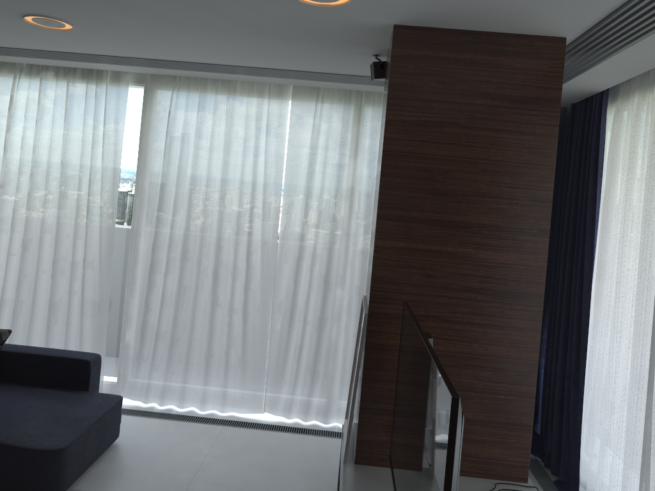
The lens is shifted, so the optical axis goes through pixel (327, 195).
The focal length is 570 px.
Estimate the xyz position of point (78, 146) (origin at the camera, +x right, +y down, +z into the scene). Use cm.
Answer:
(-198, -39, 450)

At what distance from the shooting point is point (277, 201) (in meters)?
4.32

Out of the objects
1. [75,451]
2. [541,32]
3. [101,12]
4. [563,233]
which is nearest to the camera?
[541,32]

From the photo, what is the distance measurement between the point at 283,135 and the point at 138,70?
1187 mm

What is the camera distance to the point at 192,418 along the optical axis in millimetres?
4195

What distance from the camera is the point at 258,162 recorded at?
4.32 m

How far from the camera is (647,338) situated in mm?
3018

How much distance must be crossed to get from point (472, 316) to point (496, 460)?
0.67 m

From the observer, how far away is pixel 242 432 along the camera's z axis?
403cm

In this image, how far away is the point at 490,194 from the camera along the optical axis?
2.60 meters

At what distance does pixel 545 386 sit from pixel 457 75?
8.71ft

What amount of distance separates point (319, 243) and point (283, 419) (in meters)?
1.38

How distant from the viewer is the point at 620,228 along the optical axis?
10.9ft

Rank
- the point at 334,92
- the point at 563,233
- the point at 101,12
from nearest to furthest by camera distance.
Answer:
the point at 101,12, the point at 563,233, the point at 334,92

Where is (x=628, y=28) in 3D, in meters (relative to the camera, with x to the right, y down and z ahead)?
(1.27, -0.70, 2.39)

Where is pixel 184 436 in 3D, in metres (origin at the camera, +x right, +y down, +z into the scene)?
(-0.98, 1.66, 3.89)

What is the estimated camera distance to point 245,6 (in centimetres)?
256

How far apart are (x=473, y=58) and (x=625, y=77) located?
118 cm

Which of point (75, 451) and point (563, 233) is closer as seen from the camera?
point (75, 451)

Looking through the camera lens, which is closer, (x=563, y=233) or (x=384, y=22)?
(x=384, y=22)

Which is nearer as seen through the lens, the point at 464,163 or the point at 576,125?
the point at 464,163

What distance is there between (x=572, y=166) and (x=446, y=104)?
1.76m

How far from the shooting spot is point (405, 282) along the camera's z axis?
2612 mm
